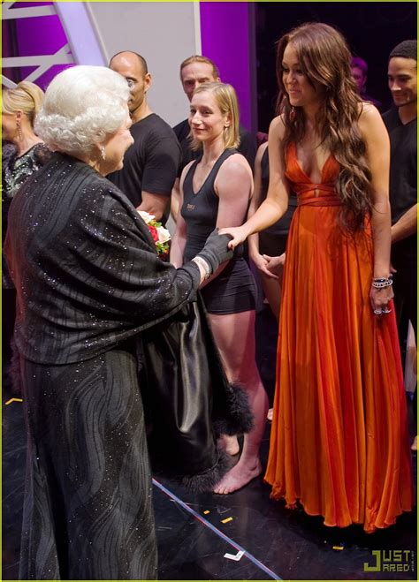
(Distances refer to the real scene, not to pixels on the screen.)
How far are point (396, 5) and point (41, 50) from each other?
368 cm

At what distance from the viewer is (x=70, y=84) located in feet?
6.04

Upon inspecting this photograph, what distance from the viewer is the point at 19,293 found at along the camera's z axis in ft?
6.46

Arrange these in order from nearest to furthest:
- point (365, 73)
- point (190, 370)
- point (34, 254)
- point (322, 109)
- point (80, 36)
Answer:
point (34, 254) < point (190, 370) < point (322, 109) < point (365, 73) < point (80, 36)

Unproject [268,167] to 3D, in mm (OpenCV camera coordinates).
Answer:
(300, -632, 3547)

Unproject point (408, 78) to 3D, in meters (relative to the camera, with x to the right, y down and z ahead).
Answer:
(0.92, -0.99, 3.22)

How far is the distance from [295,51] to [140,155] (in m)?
1.32

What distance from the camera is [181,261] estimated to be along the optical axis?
10.6 ft

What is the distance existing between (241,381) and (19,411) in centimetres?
182

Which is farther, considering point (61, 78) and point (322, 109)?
point (322, 109)

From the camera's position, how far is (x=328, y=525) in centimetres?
284

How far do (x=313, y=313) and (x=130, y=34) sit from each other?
3025 mm

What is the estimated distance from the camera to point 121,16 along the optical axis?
16.2 feet

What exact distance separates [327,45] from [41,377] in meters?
1.58

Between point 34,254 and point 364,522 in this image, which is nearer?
point 34,254

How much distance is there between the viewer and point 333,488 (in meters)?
2.84

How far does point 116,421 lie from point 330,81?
149 centimetres

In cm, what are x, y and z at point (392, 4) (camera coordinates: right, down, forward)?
(139, -219, 530)

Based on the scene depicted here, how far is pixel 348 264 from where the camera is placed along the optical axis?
276 centimetres

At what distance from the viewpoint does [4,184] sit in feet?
13.6

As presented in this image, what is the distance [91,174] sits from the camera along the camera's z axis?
73.1 inches

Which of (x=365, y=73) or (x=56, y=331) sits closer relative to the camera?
(x=56, y=331)

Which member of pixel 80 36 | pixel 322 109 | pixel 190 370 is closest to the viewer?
pixel 190 370
